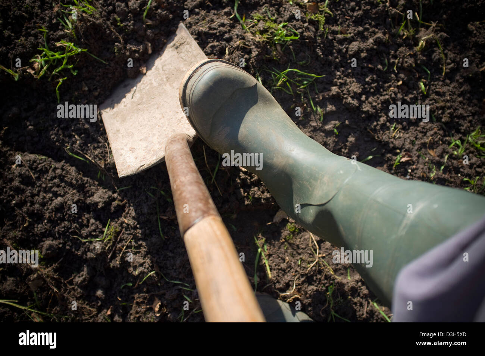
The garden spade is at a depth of 45 cm.
